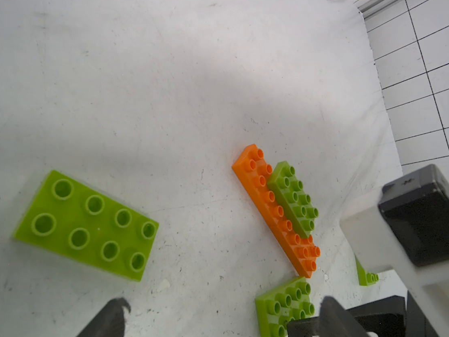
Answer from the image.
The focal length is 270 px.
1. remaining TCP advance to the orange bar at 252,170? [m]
About 0.139m along the axis.
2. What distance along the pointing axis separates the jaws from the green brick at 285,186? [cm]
Looks like 13.8cm.
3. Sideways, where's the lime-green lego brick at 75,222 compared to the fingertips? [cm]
For the lime-green lego brick at 75,222: 6.3cm to the left.
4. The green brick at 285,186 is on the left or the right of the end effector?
Right for the green brick at 285,186.
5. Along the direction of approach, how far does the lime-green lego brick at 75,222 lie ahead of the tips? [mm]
I'd say 39mm.
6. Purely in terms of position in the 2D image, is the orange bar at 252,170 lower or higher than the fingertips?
The orange bar at 252,170 is higher in the 2D image.
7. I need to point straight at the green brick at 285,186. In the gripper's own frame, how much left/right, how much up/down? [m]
The alignment correction needed for the green brick at 285,186 in the gripper's frame is 0.068m to the right and 0.043m down.
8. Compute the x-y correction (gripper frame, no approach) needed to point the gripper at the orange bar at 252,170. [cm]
The in-plane displacement from the gripper axis to the orange bar at 252,170 amounts to 3.9cm to the right and 3.0cm down.
